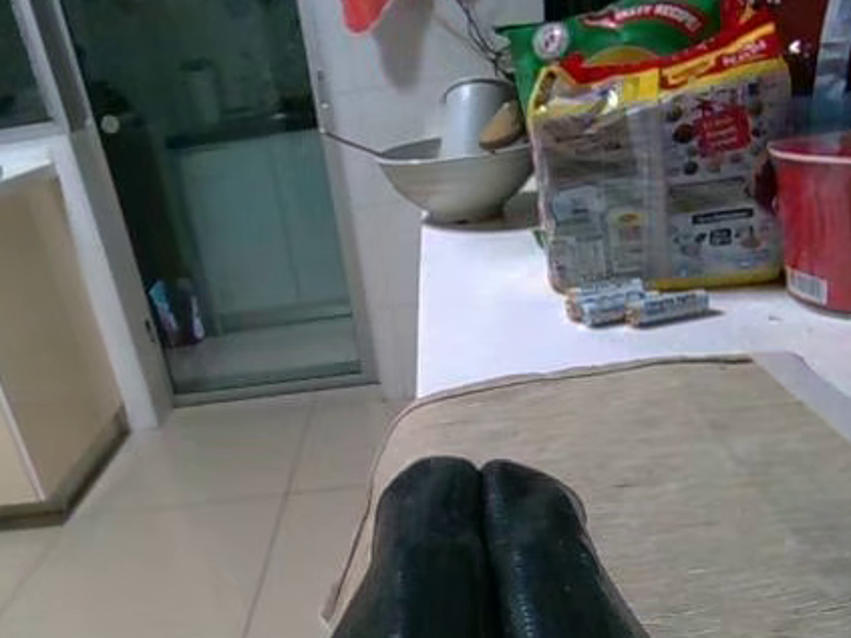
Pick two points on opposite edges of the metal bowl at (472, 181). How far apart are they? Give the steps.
Physical size ≈ 12.2 cm
Edges: (391, 181), (524, 181)
Size in the image = 524 - 391 = 133 px
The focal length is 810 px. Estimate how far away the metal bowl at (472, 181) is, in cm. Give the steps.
Depth = focal length · physical size / size in the image = 810 · 12.2 / 133 = 74.3 cm
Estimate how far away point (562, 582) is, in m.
0.07
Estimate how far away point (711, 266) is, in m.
0.50
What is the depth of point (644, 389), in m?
0.39
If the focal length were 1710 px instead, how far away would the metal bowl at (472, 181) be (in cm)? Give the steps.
Depth = focal length · physical size / size in the image = 1710 · 12.2 / 133 = 156.9 cm
